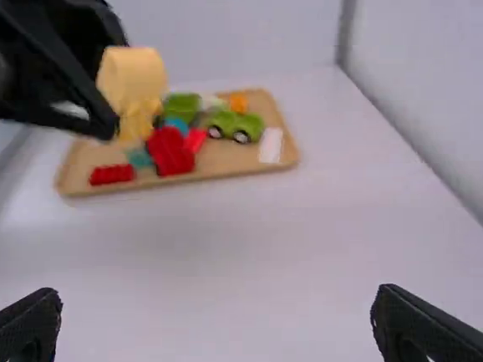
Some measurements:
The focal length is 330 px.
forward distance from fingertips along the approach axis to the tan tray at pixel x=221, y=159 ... 42.0cm
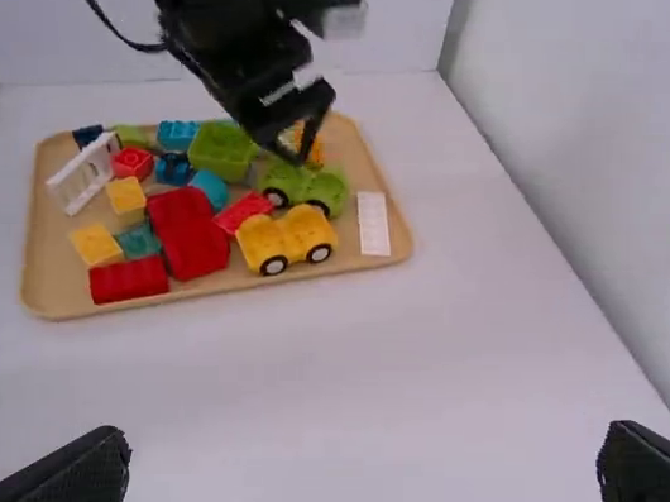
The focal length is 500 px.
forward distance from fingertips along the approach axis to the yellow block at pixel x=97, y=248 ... 35.3cm
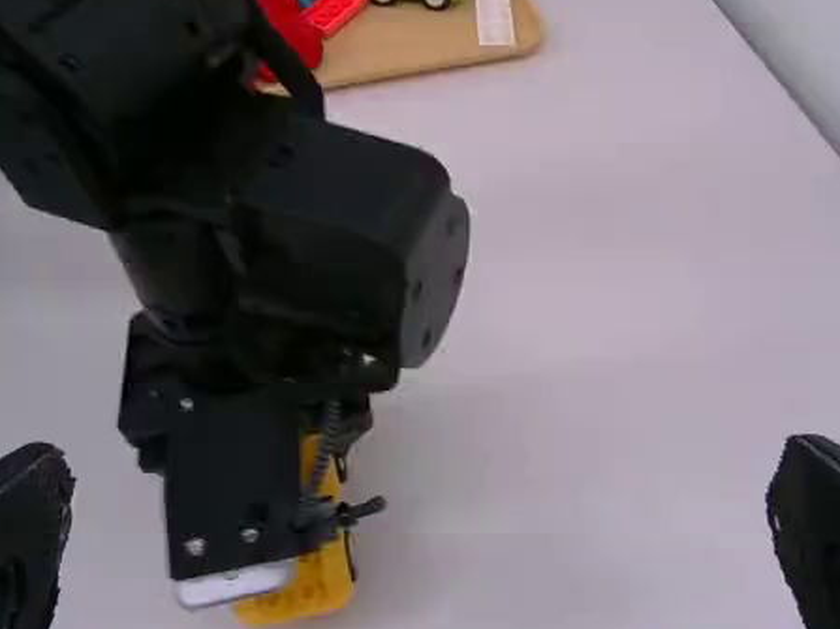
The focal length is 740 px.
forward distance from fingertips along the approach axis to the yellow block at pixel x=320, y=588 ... 15.7cm
